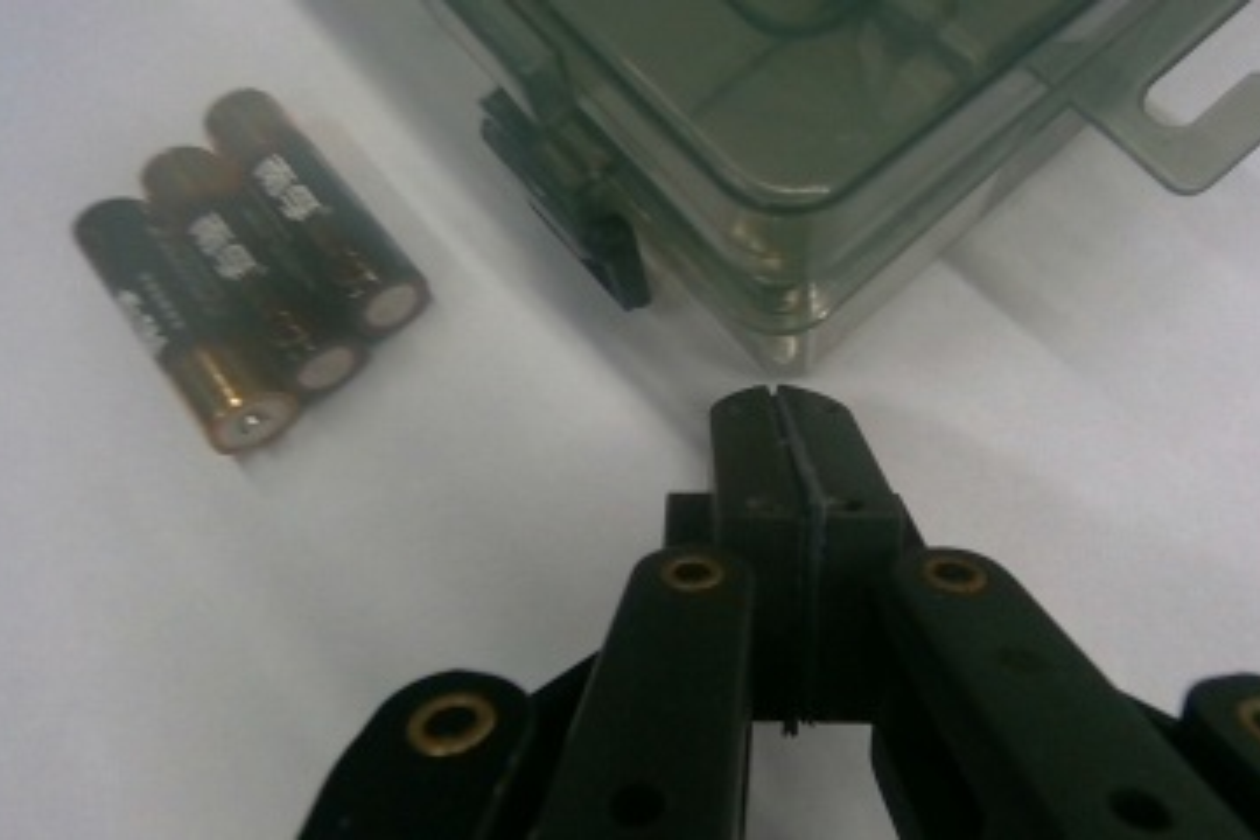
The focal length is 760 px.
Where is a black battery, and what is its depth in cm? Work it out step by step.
Location: (176, 306)
Edge pixels: (145, 346), (223, 294)
Span in pixels = sqrt((223 - 145)**2 + (346 - 294)**2) = 94 px
Real span ~ 1.5 cm
Distance = focal length * real span / span in pixels = 760 * 1.5 / 94 = 12.1 cm
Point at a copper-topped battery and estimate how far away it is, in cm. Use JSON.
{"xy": [365, 274], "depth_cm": 11.9}
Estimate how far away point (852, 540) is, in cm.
7.6
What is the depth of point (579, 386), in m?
0.125
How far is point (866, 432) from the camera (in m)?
0.117
